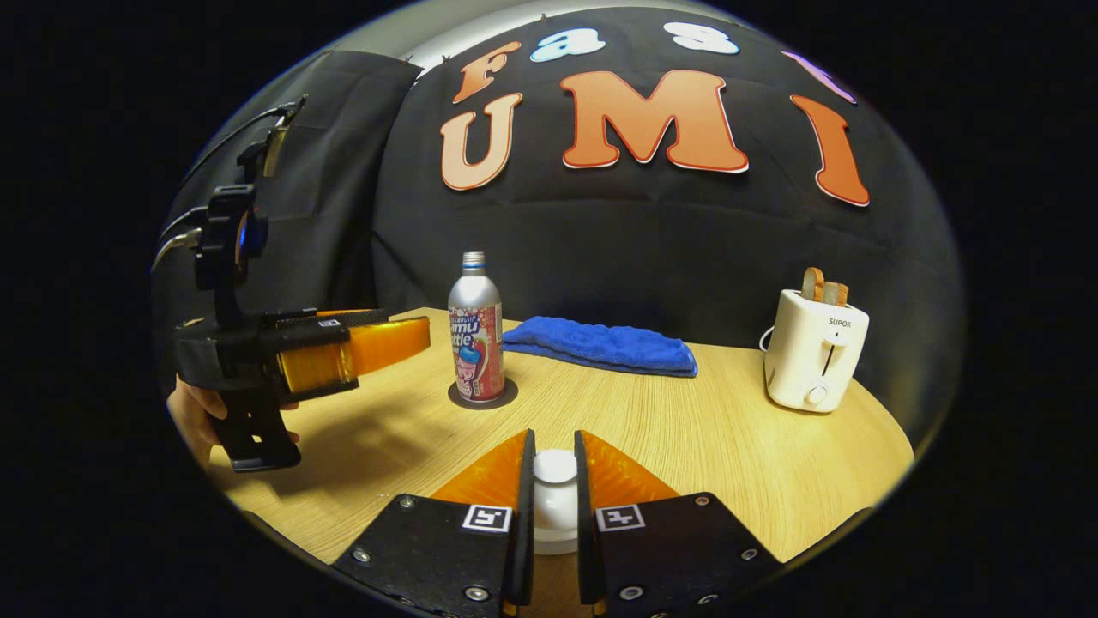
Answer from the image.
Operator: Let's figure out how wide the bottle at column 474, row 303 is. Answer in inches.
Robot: Around 2.3 inches.
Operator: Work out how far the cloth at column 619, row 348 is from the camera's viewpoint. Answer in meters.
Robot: Around 0.455 meters.
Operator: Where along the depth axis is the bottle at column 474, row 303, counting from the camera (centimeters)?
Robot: Around 28.0 centimeters.
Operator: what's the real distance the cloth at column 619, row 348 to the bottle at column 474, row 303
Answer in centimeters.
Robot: Around 27.5 centimeters.
